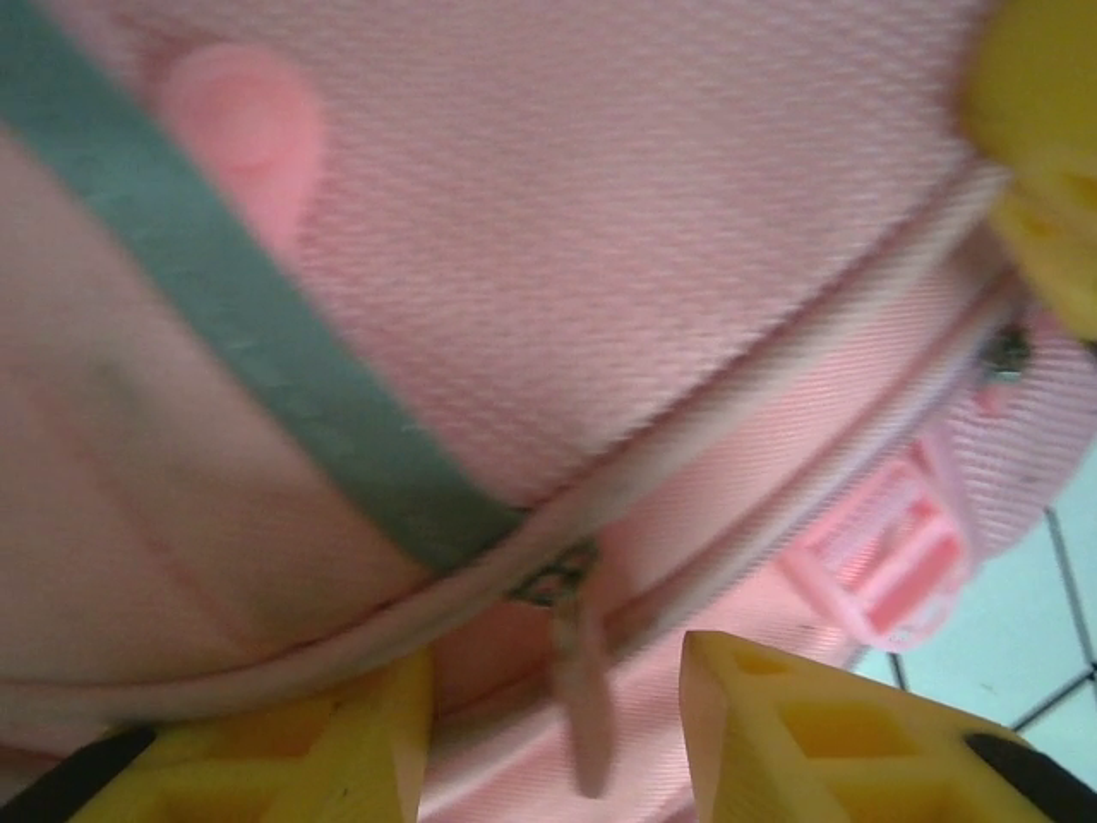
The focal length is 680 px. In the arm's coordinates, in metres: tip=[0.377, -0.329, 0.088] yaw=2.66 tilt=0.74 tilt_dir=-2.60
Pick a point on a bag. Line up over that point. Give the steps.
Bag: at (595, 292)
Spot straight below the gripper: (555, 662)
Error right in the picture ~ -0.011 m, ignoring height (the point only appears right of the landing spot because of the viewpoint)
Error up in the picture ~ 0.043 m
Picture right, in the arm's axes = (cos(yaw), sin(yaw)) = (cos(2.66), sin(2.66)) = (-0.886, 0.463)
Picture up, in the arm's axes = (-sin(yaw), cos(yaw)) = (-0.463, -0.886)
Move = error right * picture right + error up * picture up = -0.011 * (-0.886, 0.463) + 0.043 * (-0.463, -0.886) = (-0.010, -0.043) m
Goal = tip + move = (0.377, -0.329) + (-0.010, -0.043) = (0.367, -0.372) m
Length of the move = sqrt((-0.010)**2 + (-0.043)**2) = 0.044 m
Lined up before moving (within 0.02 m)? 0.044 >= 0.02, so no
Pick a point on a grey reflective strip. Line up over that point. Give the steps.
Grey reflective strip: at (134, 180)
Spot straight below the gripper: (555, 662)
Error right in the picture ~ -0.052 m
Error up in the picture ~ 0.048 m
Picture right, in the arm's axes = (cos(yaw), sin(yaw)) = (cos(2.66), sin(2.66)) = (-0.886, 0.463)
Picture up, in the arm's axes = (-sin(yaw), cos(yaw)) = (-0.463, -0.886)
Move = error right * picture right + error up * picture up = -0.052 * (-0.886, 0.463) + 0.048 * (-0.463, -0.886) = (0.024, -0.067) m
Goal = tip + move = (0.377, -0.329) + (0.024, -0.067) = (0.401, -0.396) m
Length of the move = sqrt(0.024**2 + (-0.067)**2) = 0.071 m
Lined up before moving (within 0.02 m)? 0.071 >= 0.02, so no
